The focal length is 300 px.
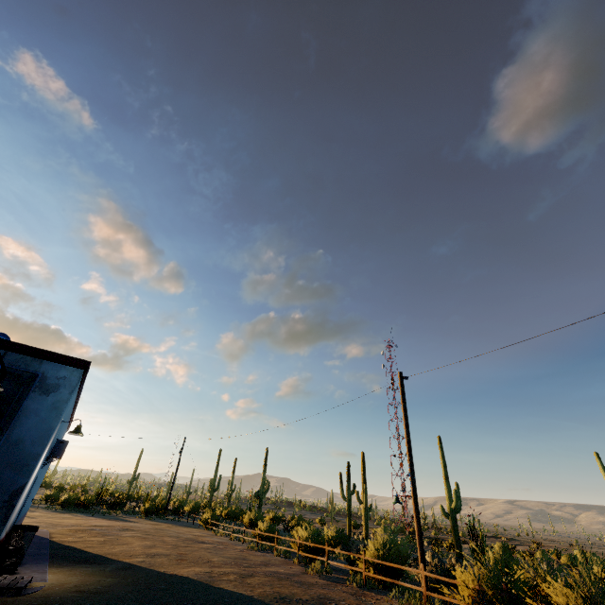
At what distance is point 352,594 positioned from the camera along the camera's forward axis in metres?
9.88

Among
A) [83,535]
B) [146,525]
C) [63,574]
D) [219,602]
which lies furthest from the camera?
[146,525]

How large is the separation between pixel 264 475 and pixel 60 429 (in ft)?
123

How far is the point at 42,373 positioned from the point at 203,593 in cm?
705

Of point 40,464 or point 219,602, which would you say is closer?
point 219,602

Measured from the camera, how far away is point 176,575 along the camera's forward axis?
9023 mm

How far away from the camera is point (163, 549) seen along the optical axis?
13344 mm

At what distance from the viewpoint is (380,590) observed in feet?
35.9

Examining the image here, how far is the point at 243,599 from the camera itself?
288 inches

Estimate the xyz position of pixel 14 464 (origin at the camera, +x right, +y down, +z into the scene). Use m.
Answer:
(-6.90, 3.88, 7.25)

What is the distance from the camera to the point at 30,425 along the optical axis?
7.69 metres

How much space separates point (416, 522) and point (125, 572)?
370 inches

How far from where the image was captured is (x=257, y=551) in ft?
58.5

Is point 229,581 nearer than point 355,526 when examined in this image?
Yes

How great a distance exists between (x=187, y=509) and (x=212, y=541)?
28308 millimetres

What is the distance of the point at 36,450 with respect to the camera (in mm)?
7562

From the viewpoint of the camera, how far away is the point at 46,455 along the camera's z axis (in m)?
9.91

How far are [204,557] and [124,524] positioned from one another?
634 inches

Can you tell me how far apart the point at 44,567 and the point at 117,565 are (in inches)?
79.7

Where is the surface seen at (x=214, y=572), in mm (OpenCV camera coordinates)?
(-2899, 8852, 9922)

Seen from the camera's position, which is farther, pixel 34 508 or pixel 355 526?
pixel 355 526

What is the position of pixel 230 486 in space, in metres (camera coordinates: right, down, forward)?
(-13.25, 33.70, 55.44)

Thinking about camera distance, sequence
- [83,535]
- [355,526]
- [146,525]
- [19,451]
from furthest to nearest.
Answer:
[355,526] → [146,525] → [83,535] → [19,451]
